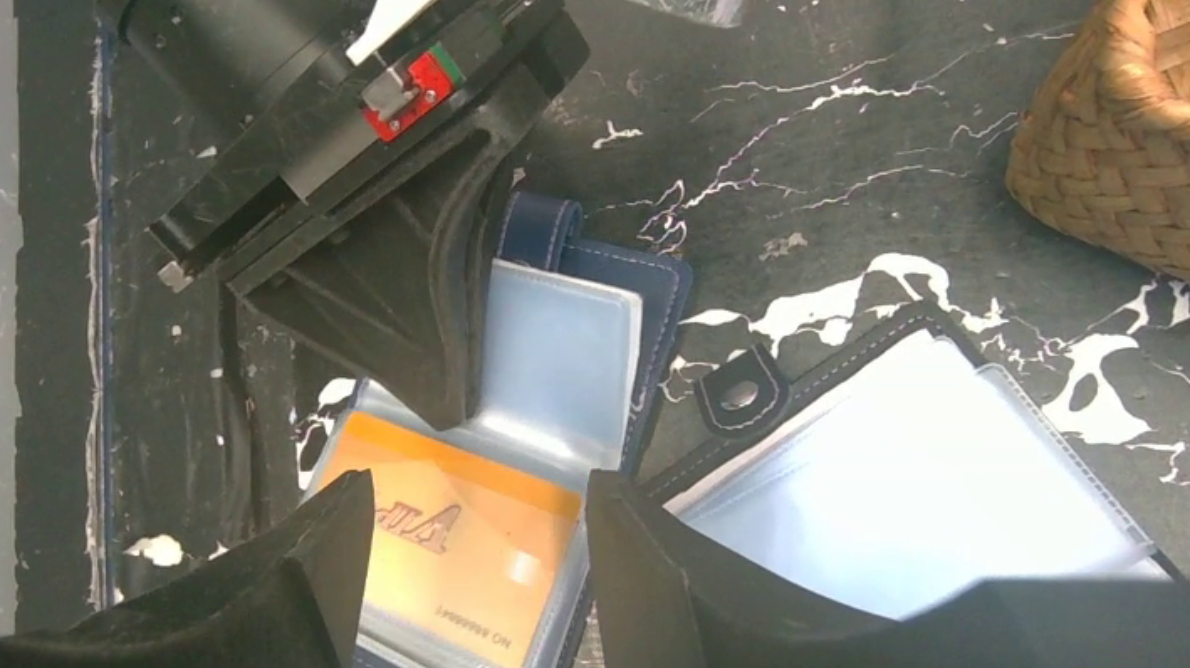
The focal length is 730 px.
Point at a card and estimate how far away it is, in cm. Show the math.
Pixel: (474, 519)
Endpoints: (402, 620), (467, 451)
Size in pixels = √((467 - 402)² + (620 - 451)²) = 181 px
Actual size ≈ 5.5 cm
Depth = focal length × actual size / size in pixels = 730 × 5.5 / 181 = 22.2 cm
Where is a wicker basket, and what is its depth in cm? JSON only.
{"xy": [1101, 173], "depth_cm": 15.2}
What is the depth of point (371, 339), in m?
0.213
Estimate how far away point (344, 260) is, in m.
0.191
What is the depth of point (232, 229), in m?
0.175
